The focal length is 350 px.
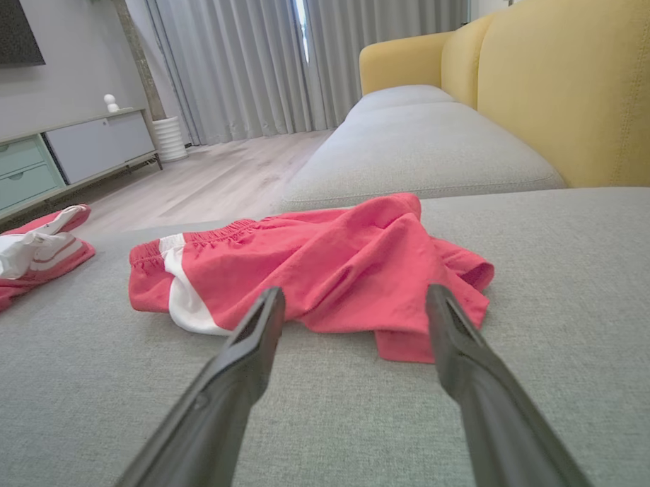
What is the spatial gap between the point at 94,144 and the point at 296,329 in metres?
2.737

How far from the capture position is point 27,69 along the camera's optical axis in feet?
7.825

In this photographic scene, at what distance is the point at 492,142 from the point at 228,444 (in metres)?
0.828

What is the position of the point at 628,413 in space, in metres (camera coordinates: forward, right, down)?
(0.155, 0.154, 0.086)

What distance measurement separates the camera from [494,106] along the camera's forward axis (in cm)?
116.6

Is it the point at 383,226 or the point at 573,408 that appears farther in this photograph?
the point at 383,226

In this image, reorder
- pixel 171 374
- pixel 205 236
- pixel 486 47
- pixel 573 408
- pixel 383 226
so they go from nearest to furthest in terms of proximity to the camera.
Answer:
pixel 573 408 → pixel 171 374 → pixel 383 226 → pixel 205 236 → pixel 486 47

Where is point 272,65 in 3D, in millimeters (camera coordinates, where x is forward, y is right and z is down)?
(3584, -507, -1750)

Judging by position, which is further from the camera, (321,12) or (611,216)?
(321,12)

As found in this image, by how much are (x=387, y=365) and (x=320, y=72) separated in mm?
3752

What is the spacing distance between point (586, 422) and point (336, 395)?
5.17 inches

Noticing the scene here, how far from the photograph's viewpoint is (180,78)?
378.8 centimetres

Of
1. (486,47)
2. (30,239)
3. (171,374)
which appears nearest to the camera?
(171,374)

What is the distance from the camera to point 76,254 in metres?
0.440

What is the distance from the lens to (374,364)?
21.0 centimetres

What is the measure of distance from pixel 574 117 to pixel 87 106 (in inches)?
128.49

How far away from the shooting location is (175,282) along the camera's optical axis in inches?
10.45

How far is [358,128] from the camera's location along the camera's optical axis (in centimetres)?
111.4

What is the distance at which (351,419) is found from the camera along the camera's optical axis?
0.183m

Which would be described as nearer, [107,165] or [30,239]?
[30,239]

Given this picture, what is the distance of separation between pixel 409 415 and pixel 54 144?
263.1 centimetres

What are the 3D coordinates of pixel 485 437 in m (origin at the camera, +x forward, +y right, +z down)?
(0.061, 0.030, 0.037)

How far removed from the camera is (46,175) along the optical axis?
2.097m
